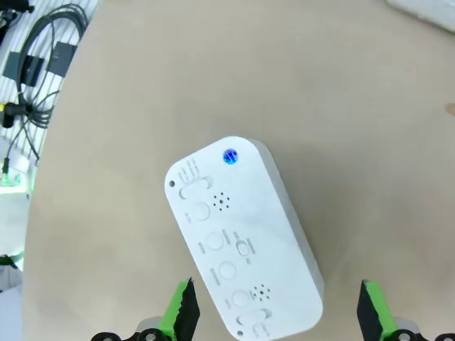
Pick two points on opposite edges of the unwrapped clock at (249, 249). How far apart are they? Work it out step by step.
Actual span ~ 13.2 cm
Opposite edges: (205, 146), (287, 335)
Span in the image = sqrt((287 - 205)**2 + (335 - 146)**2) = 206 px
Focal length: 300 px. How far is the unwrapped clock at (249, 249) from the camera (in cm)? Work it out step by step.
Distance from the camera = focal length * actual span / span in the image = 300 * 13.2 / 206 = 19.2 cm
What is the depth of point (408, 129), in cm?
19.7
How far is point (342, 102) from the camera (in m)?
0.205
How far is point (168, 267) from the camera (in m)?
0.246
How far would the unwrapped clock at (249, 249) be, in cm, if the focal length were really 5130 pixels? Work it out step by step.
Distance from the camera = focal length * actual span / span in the image = 5130 * 13.2 / 206 = 328.7 cm
